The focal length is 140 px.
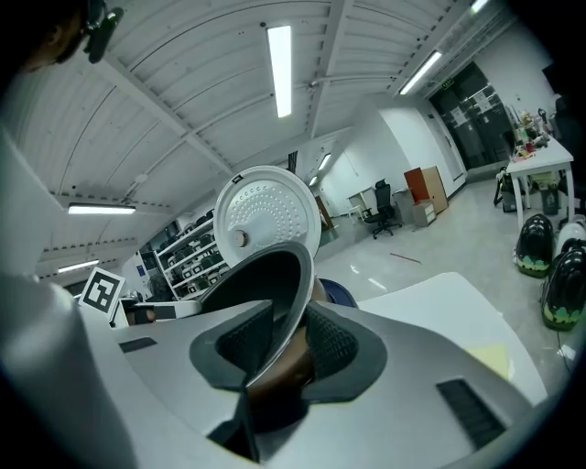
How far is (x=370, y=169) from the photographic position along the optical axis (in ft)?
10.06

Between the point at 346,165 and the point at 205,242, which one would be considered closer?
the point at 205,242

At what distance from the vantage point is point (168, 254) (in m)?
2.86

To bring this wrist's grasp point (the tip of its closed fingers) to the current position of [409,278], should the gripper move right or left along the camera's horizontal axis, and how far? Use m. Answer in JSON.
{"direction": "right", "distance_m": 1.268}

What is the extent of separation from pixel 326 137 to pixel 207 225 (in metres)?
3.52

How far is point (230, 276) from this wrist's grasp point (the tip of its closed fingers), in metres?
0.12

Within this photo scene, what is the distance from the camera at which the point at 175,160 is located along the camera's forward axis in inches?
68.36

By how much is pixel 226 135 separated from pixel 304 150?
7.574 ft

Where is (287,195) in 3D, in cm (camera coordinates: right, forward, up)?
(-0.7, 27.7, 7.5)

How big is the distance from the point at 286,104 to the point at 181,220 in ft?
17.41

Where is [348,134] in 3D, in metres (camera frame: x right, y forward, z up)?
(1.535, 3.105, 2.628)

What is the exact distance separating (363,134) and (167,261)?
5.78 metres

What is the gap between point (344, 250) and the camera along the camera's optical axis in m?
2.93

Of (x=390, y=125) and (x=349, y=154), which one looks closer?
(x=390, y=125)

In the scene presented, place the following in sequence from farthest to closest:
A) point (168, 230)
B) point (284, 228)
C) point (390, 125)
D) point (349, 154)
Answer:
1. point (168, 230)
2. point (349, 154)
3. point (390, 125)
4. point (284, 228)

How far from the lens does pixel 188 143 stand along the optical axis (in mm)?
1591

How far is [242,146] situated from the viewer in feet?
7.81

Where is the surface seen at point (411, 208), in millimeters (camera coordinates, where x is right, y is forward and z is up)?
(2275, 2111, 446)

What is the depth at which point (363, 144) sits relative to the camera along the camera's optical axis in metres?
2.82

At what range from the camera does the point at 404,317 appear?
25.4 centimetres

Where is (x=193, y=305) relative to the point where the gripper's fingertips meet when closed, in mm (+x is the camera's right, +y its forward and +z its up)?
(-140, 62, -58)

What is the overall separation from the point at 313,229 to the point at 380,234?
297.9 cm

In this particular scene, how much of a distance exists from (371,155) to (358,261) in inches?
100.46

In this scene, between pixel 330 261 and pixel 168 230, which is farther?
pixel 168 230

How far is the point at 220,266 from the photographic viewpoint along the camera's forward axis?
271.7 cm

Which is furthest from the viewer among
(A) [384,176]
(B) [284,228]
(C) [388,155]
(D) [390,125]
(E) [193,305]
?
(A) [384,176]

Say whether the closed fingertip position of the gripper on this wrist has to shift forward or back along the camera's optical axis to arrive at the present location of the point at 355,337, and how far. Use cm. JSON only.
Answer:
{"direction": "back", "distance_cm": 4.7}
